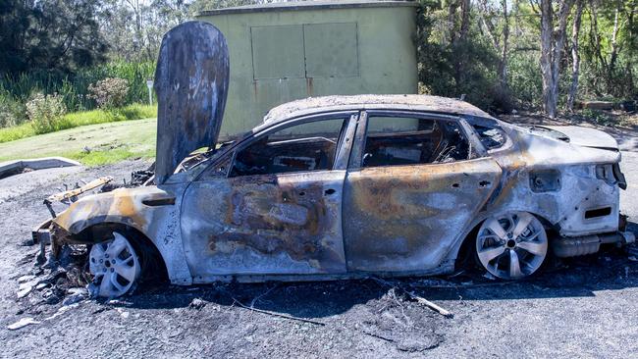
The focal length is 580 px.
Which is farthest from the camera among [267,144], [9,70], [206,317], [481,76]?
[9,70]

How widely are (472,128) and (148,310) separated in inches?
117

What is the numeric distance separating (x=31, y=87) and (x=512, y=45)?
1925cm

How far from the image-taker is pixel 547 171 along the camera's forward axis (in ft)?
15.0

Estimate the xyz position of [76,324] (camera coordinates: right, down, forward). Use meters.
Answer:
(-1.85, 1.10, 4.39)

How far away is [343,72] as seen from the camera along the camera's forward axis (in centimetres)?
1166

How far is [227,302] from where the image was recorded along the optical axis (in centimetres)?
454

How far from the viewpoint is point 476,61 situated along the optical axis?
1351cm

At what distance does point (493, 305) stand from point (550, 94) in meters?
10.2

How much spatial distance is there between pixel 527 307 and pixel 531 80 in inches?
512

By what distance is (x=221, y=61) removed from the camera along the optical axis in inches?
210

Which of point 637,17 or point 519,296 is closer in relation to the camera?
point 519,296

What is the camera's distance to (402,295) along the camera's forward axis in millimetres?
4449

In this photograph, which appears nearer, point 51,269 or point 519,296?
point 519,296

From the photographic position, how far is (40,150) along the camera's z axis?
43.4ft

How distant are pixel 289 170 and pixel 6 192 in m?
6.45

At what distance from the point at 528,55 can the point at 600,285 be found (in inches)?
615

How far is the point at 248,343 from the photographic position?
13.0ft

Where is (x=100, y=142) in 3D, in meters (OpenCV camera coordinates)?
(-5.21, -0.88, 13.77)

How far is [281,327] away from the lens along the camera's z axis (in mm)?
4160

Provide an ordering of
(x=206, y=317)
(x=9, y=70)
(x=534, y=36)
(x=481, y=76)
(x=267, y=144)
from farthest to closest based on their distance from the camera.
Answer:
(x=9, y=70) > (x=534, y=36) > (x=481, y=76) > (x=267, y=144) > (x=206, y=317)

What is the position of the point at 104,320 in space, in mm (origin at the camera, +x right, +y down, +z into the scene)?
(-1644, 1080, 4422)

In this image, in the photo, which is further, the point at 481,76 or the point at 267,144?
the point at 481,76
